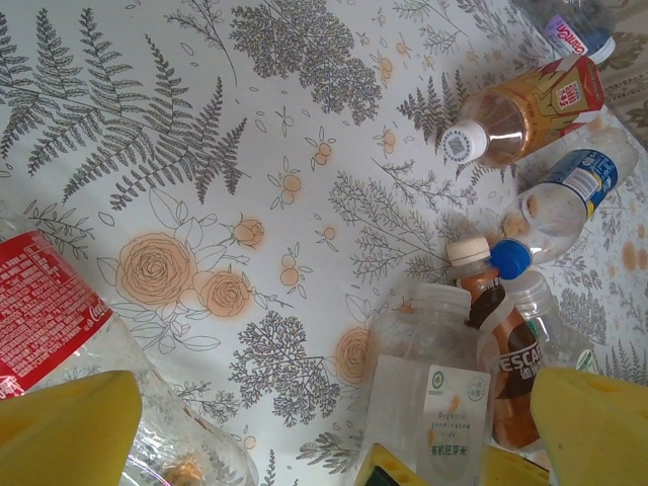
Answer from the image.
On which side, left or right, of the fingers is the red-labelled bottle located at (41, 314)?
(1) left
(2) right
1
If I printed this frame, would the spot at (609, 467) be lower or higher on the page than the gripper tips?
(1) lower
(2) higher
1
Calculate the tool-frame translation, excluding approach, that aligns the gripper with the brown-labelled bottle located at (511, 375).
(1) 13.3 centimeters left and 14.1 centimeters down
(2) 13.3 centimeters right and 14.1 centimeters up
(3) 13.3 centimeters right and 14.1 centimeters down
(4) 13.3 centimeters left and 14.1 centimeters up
3
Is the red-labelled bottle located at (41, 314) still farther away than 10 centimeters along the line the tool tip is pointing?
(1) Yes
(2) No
2
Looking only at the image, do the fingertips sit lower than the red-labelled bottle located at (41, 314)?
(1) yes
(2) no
1
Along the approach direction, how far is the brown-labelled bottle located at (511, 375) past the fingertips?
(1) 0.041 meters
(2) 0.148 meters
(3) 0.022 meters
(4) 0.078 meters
2
